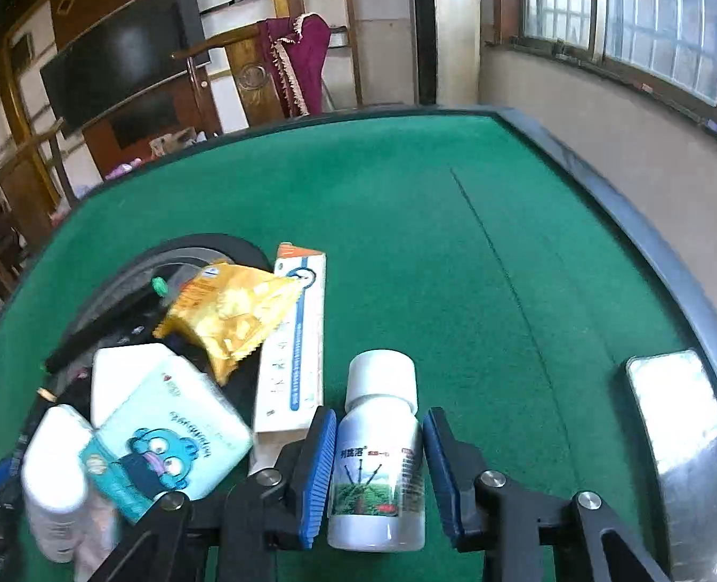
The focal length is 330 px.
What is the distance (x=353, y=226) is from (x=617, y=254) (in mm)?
224

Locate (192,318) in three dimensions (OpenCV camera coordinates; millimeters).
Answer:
(-89, 13, 159)

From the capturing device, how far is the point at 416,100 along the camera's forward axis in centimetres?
174.7

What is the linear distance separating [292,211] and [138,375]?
19.4cm

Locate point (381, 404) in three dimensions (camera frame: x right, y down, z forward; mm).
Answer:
(7, 35, 95)

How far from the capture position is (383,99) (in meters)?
1.848

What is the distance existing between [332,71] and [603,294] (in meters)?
2.031

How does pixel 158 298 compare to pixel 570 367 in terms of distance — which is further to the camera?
pixel 158 298

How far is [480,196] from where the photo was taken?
276 millimetres

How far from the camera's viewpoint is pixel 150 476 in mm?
106

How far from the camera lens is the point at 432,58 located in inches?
52.86

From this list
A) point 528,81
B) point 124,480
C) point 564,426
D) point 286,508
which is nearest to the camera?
point 286,508

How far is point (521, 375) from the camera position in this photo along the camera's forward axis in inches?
6.00

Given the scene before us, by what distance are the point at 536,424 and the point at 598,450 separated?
39mm

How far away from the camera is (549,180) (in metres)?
0.297

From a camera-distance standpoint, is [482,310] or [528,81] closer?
[482,310]

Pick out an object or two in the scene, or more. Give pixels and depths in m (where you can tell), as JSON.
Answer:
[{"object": "yellow packet", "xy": [232, 310], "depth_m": 0.160}, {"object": "tissue pack", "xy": [168, 432], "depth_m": 0.117}, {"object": "metal tray", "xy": [685, 459]}, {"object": "long carton", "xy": [296, 347], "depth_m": 0.156}, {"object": "green label", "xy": [379, 464], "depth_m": 0.080}]

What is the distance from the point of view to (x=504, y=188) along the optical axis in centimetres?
28.4
